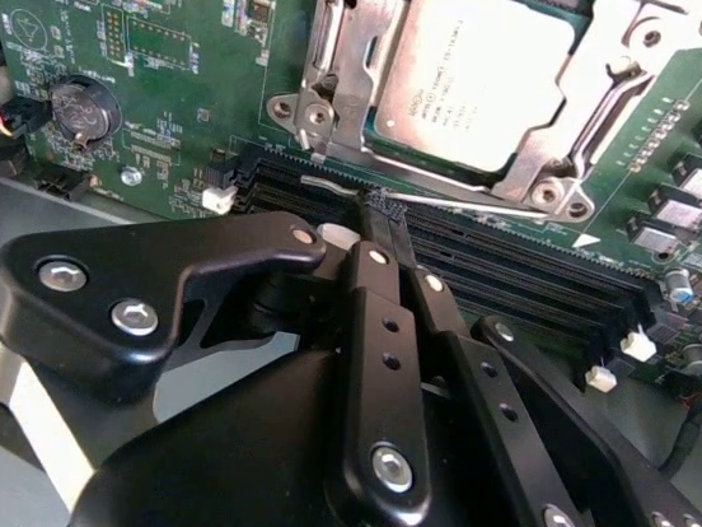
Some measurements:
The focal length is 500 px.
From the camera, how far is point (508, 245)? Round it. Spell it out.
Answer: Seventeen centimetres.
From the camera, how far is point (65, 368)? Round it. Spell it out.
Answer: Seven centimetres.
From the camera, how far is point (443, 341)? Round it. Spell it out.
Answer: Ten centimetres.
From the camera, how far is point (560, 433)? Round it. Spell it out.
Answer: Ten centimetres.
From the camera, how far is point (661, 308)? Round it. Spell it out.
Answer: Sixteen centimetres.
